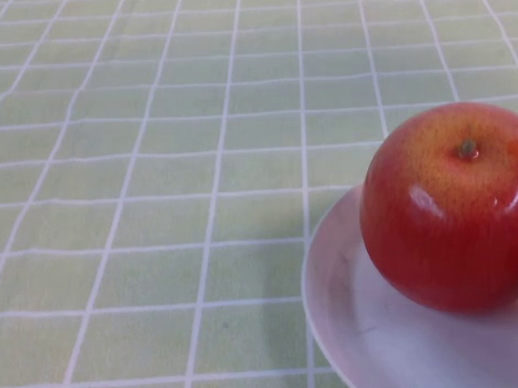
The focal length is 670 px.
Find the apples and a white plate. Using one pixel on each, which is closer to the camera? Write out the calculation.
Apples: at (465, 206), depth ~ 23.2 cm
White plate: at (422, 386), depth ~ 25.6 cm
Comparison: 23.2 < 25.6
Answer: apples
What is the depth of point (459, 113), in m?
0.25
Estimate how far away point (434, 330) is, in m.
0.28
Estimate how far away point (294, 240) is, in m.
0.33
